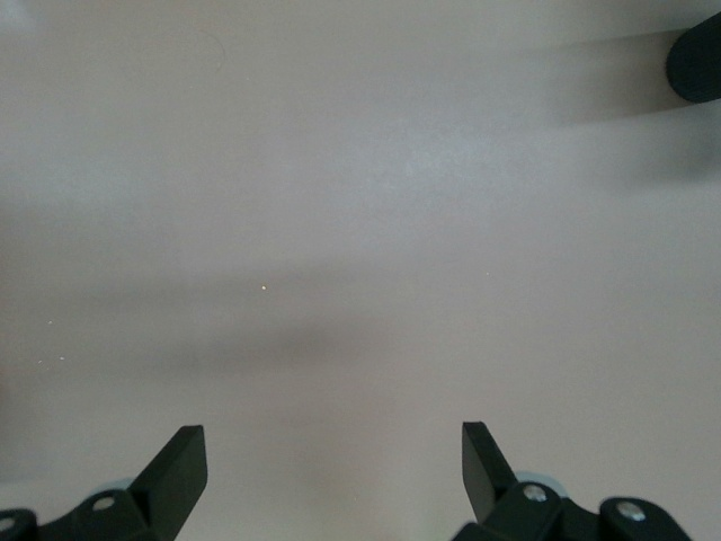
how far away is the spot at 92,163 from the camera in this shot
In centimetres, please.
58.7 cm.

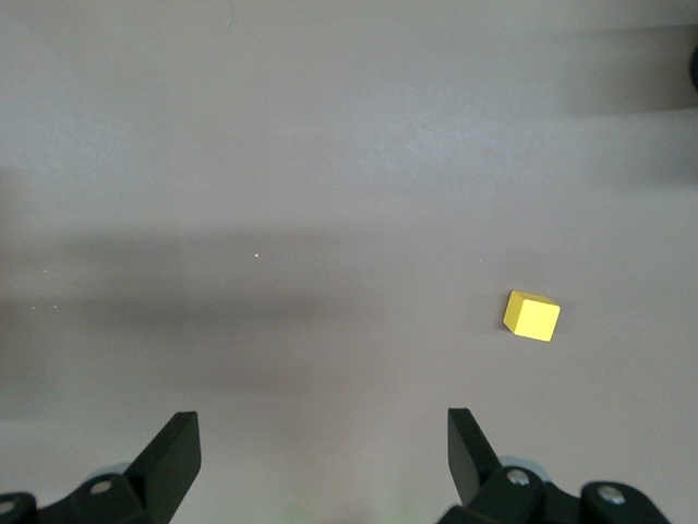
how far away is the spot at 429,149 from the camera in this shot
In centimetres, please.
55.6 cm.

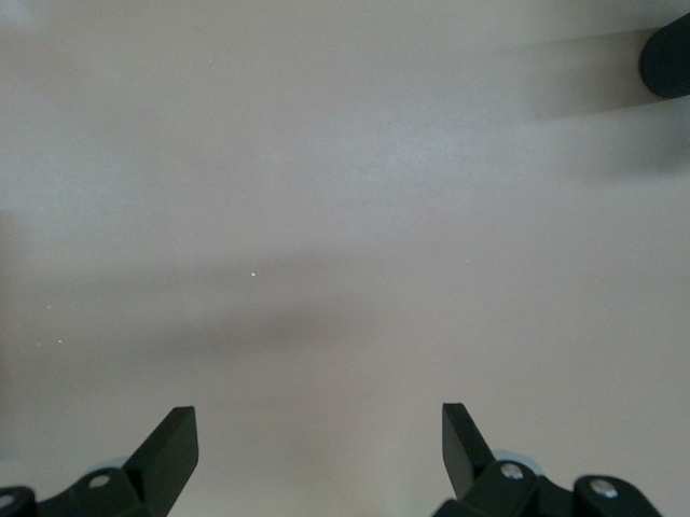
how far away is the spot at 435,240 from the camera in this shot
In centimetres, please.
60.1 cm.

